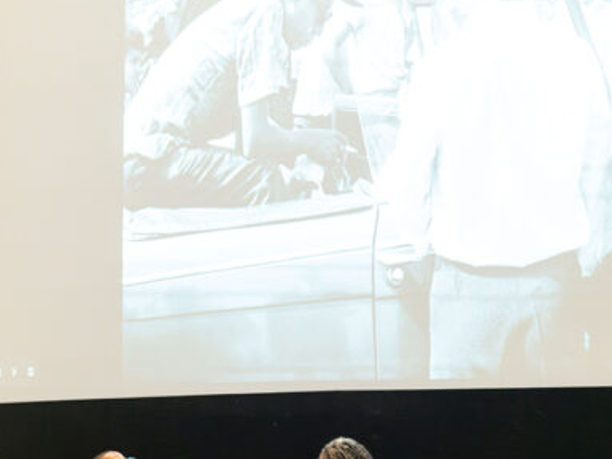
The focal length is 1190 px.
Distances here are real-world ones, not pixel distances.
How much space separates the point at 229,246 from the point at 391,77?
3.30ft

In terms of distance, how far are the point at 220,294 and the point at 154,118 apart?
89 centimetres

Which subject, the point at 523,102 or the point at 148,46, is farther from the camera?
the point at 148,46

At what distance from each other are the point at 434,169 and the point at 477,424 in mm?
936

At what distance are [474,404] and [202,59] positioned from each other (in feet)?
6.24

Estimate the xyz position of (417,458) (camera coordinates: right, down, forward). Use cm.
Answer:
(41, 84, 440)

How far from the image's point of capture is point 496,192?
4282 millimetres

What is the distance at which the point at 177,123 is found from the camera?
5.20m

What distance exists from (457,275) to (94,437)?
1.96 metres

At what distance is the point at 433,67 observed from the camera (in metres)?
4.45

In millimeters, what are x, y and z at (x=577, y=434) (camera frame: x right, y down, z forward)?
(913, 690, 4074)

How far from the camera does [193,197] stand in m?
5.09

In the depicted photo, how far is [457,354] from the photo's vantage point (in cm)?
434

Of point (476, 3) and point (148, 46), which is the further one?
point (148, 46)

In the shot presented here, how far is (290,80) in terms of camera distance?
4839 millimetres

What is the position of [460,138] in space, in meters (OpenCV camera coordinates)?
(0.56, -0.33, 4.37)

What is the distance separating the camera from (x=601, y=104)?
13.5 feet

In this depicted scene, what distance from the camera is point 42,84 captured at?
5.82 metres

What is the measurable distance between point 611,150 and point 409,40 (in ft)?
2.93

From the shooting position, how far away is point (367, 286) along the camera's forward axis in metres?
4.57
